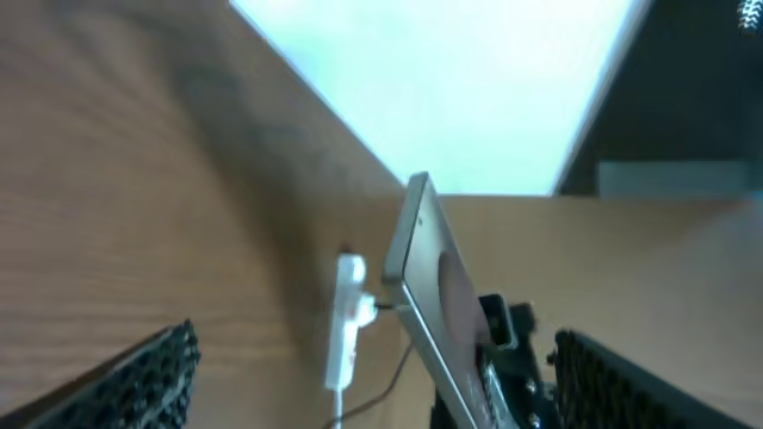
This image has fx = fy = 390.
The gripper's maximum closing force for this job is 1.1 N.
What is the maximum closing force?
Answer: 1.1 N
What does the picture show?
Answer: A blurry wrist-camera view of a silver metallic object near a white power strip on a brown wood-look surface, with dark textured gripper fingers at the bottom edge.
The gripper needs to line up with the point located at (428, 268); what side-to-side move does that take? Use centimetres. Positive means right.
Answer: +1.9
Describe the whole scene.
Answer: A brown wood-look surface fills the left side, with a white power strip and a cable lying near the middle. A silver metallic object with black parts behind it stands out in front, between two dark textured gripper fingers at the bottom. A bright white panel and a dark area are at the top, and the image is blurry.
Along the tool's pointing axis, how far past the tip is the point located at (428, 268)? Use centimetres.
Answer: 6.1
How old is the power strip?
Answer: Can't tell from the photo.
